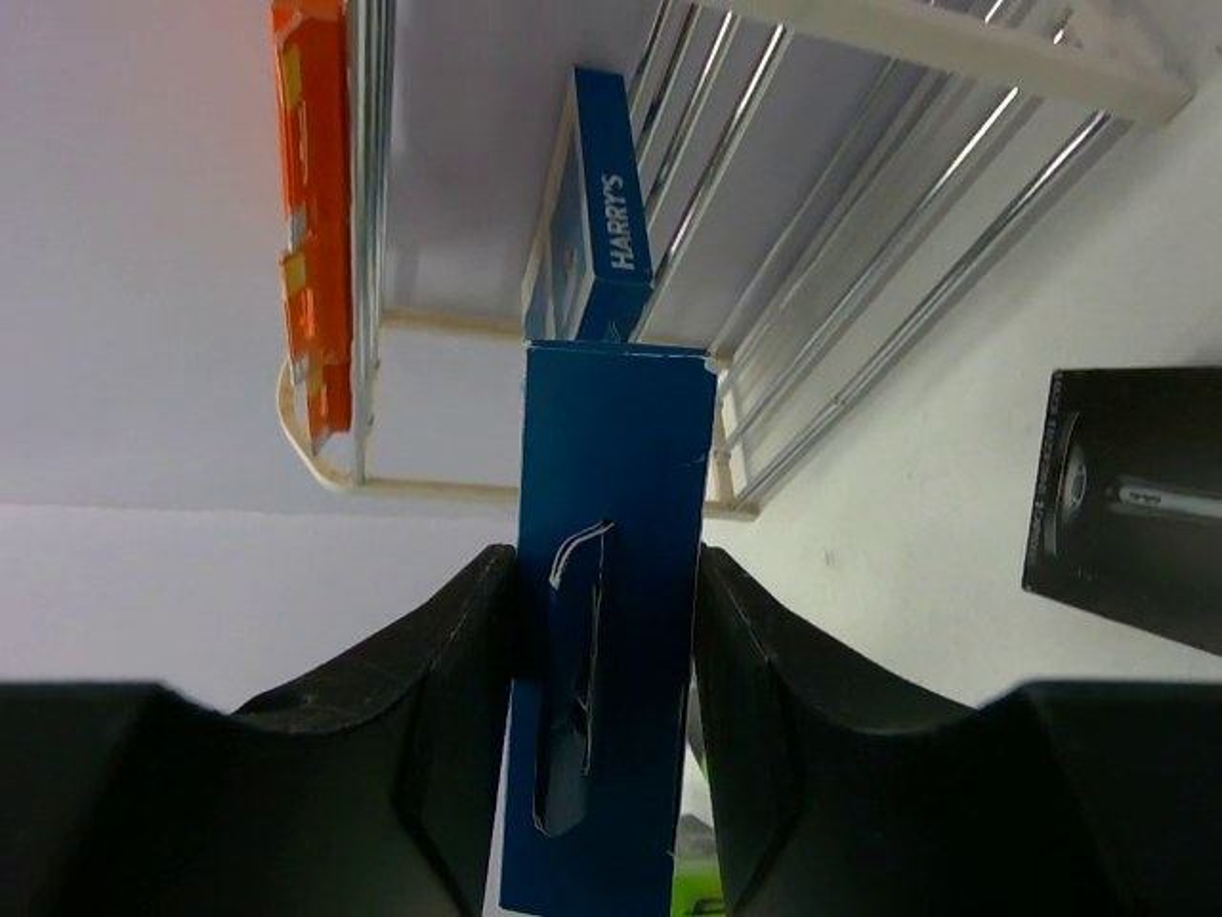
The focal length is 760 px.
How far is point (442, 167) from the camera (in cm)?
56.2
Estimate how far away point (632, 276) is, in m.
0.413
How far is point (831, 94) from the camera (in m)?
0.525
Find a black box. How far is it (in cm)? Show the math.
Location: (1127, 516)
Opposite edges: (1122, 371), (1122, 621)
Size in the image = 621 - 371 = 250 px
Actual size ≈ 9.4 cm
Depth = focal length · actual size / size in the image = 760 · 9.4 / 250 = 28.6 cm
